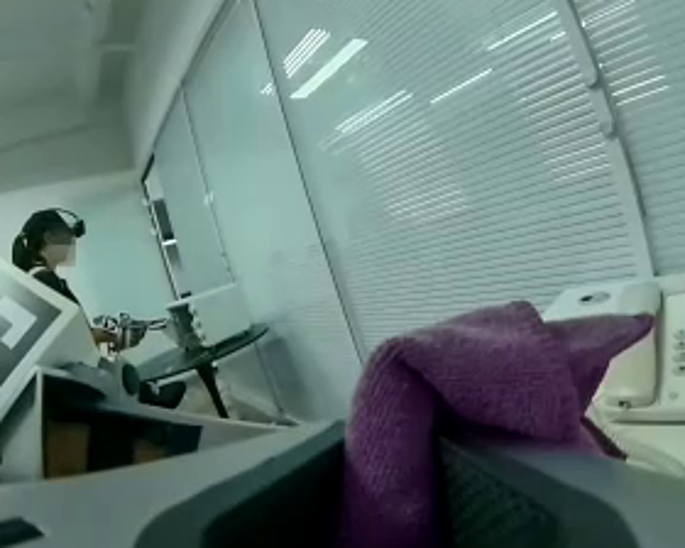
Of the two, the spot at (50, 106) and the spot at (495, 111), which one is farther back?
spot at (50, 106)
What is the Euclidean distance between the spot at (258, 69) and the spot at (495, 111) (meters)? Digits only.
1.21
What's the camera depth reading for the spot at (81, 333) (meters)? Digits only.
0.16
depth of the spot at (314, 292)
Answer in meters. Digits only.
1.70
As seen in the photo, which lies farther from the camera: the spot at (258, 365) or the spot at (683, 143)?
spot at (258, 365)
depth from camera for the spot at (258, 69)
Answer in meters. Digits only.
1.55
Judging from the image, how far is the spot at (258, 365) from the spot at (81, 333) (meters)? Digits only.
2.60
